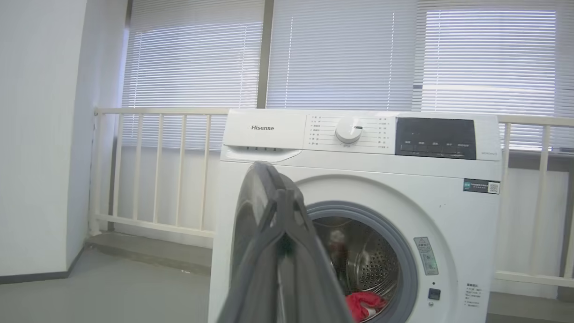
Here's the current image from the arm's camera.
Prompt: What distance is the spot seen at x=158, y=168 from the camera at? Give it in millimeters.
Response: Approx. 1384mm

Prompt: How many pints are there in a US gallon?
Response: There are 8 pints in a US gallon.

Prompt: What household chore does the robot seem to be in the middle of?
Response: Loading or unloading laundry

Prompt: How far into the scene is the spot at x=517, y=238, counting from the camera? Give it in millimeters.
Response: Approx. 1021mm

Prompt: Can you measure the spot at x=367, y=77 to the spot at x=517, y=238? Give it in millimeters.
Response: Approx. 1070mm

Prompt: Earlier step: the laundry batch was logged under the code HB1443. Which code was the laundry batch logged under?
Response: HB1443

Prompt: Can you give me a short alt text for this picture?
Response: Gripper facing an open front-load washer

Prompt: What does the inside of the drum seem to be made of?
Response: Perforated metal

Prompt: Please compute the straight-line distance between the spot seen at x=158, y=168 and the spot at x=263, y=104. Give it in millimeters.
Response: Approx. 753mm

